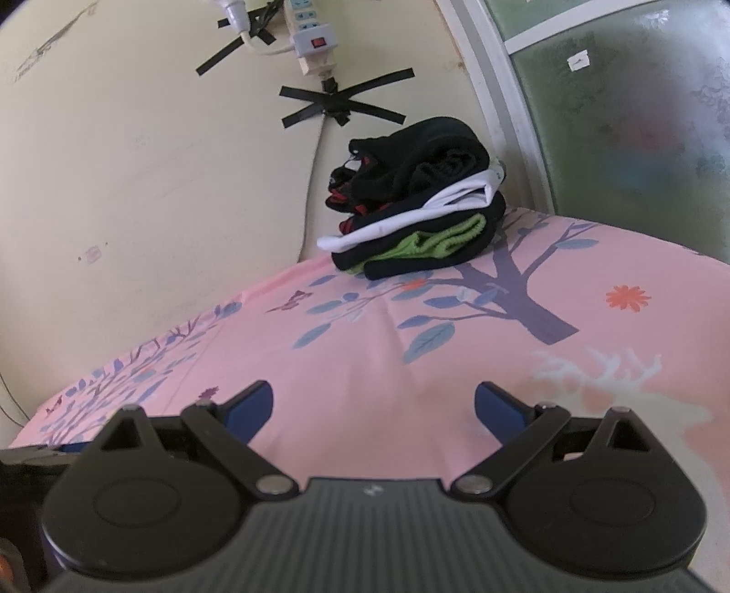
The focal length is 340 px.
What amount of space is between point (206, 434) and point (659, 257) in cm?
31.1

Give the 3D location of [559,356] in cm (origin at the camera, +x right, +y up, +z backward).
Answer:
(10.3, -2.9, -17.2)

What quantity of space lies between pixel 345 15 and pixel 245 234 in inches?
16.95

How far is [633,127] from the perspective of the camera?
10.63 inches

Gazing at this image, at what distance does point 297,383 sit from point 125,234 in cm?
48.2

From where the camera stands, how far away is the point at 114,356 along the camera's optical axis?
537 mm

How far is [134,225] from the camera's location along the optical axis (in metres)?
0.47

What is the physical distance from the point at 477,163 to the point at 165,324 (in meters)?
0.57

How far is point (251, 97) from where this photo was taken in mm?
452

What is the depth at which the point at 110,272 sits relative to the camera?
0.49 meters

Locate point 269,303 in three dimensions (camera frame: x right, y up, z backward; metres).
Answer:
(-0.162, 0.002, -0.495)

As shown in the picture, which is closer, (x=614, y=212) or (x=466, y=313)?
(x=466, y=313)

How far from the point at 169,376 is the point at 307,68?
48.6cm

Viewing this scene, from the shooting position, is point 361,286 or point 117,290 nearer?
point 361,286

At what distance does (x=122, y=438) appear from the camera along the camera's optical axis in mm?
65

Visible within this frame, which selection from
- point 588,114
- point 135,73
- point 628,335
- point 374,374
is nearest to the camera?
point 628,335

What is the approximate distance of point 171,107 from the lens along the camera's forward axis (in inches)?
16.72

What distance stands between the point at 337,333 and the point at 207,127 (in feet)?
1.39

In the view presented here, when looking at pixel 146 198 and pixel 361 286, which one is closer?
pixel 361 286

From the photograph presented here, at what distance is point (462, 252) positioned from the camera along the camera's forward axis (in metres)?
0.34

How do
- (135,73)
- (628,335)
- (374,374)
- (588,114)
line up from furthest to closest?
(135,73)
(588,114)
(374,374)
(628,335)

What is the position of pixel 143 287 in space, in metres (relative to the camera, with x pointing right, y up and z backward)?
(-0.425, 0.032, -0.512)

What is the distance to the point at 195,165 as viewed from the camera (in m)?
0.47
